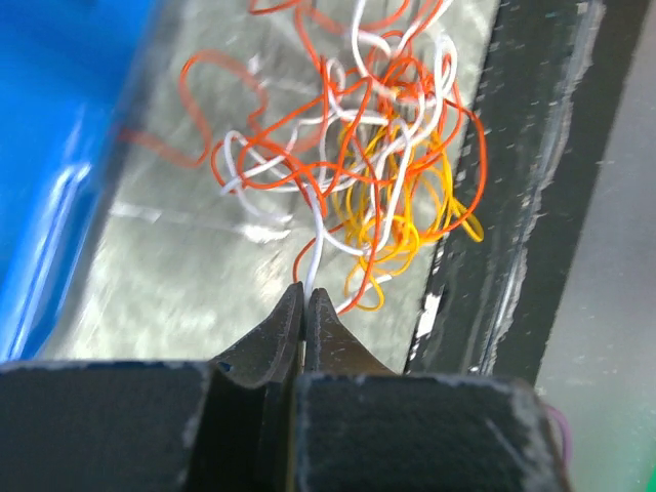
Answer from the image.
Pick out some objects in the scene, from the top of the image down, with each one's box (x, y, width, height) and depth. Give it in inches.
blue plastic bin: [0, 0, 157, 362], 4.6 in
orange string: [121, 0, 367, 313], 8.9 in
yellow string: [331, 127, 153, 185], 9.2 in

